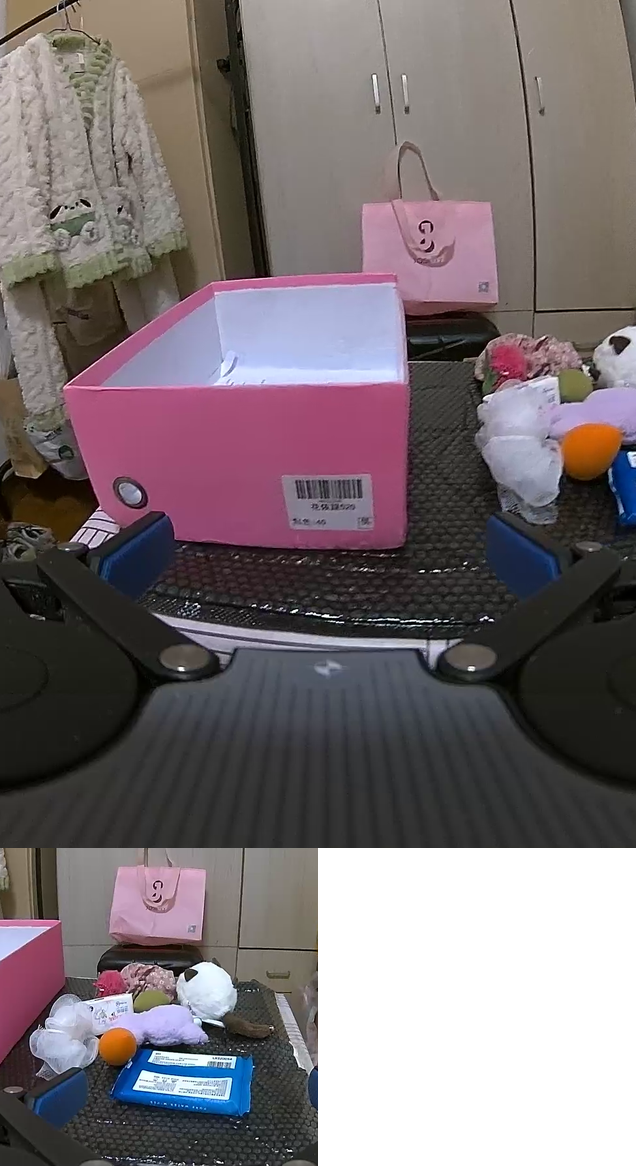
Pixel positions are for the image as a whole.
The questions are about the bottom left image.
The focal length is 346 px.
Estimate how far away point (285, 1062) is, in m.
0.395
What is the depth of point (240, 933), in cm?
130.6
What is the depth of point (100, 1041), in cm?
35.5
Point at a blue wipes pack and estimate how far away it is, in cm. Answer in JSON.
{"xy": [185, 1083], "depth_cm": 32.3}
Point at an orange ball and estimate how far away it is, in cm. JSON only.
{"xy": [118, 1047], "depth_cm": 34.7}
